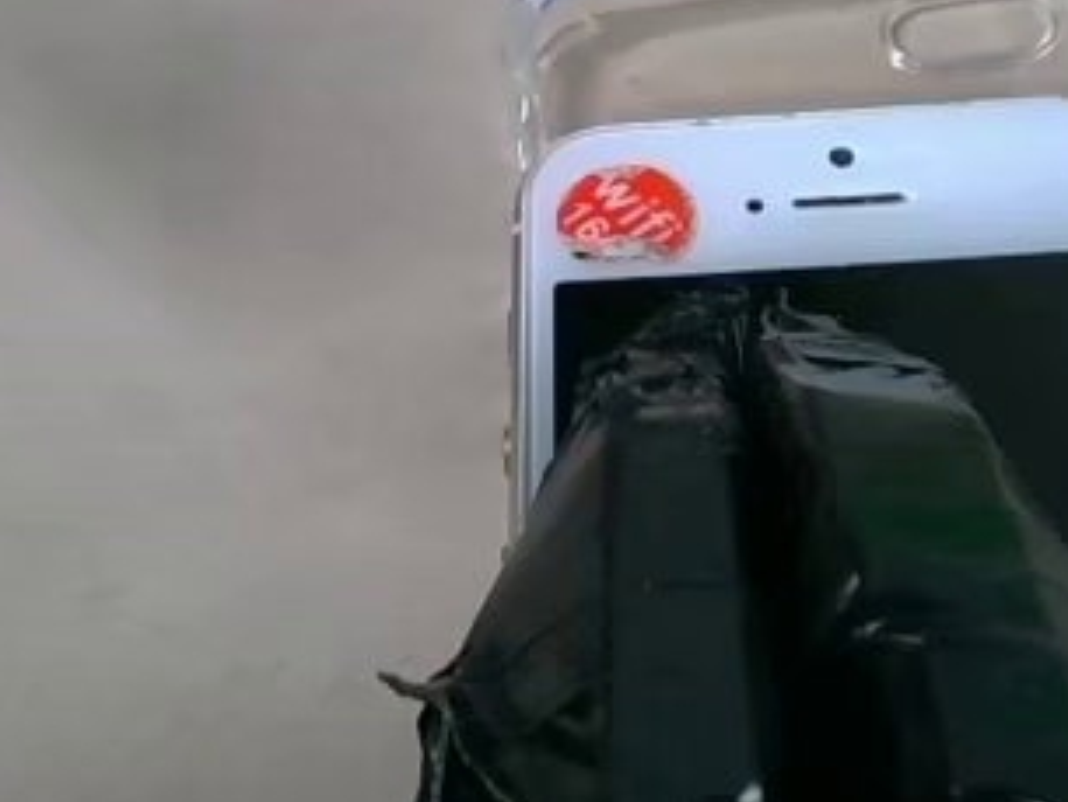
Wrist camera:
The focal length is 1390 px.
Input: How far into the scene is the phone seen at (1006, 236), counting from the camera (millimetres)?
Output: 111 millimetres.
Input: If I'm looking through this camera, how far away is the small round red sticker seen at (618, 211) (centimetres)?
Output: 11.9 centimetres.
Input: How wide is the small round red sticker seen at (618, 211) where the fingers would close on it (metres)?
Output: 0.012 metres.
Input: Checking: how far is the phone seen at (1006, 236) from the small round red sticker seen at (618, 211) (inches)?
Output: 1.3 inches.
